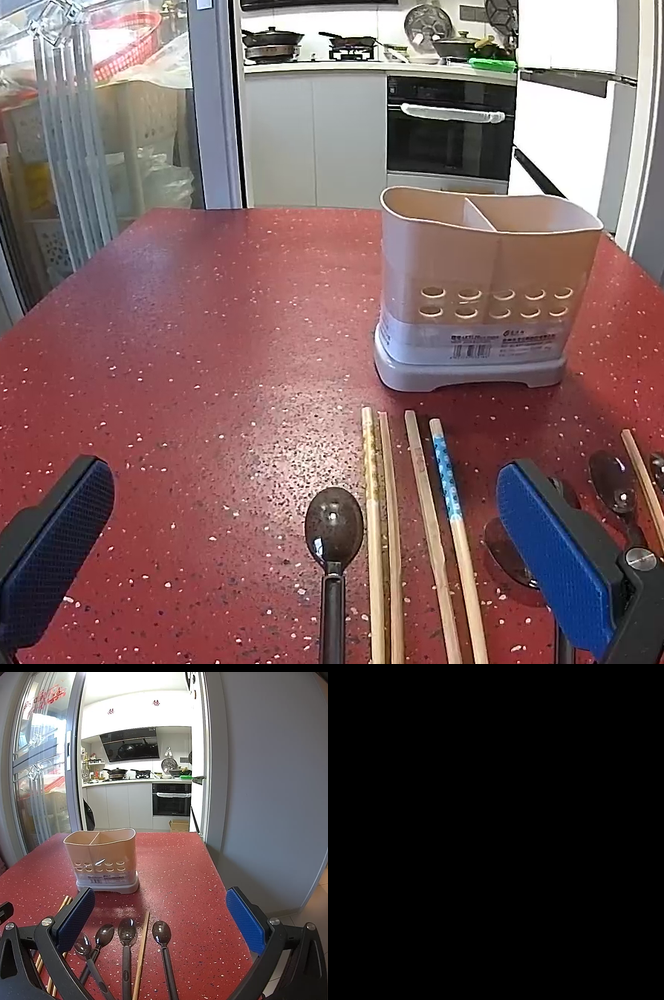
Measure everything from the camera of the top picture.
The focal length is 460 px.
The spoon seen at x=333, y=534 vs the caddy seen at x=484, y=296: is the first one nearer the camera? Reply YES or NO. YES
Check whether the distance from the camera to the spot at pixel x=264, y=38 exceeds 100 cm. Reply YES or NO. YES
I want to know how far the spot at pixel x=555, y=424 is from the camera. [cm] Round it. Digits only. 30
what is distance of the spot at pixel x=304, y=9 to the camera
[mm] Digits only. 2095
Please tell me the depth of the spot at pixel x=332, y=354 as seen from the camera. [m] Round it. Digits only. 0.38
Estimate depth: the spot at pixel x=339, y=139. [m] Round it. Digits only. 2.01
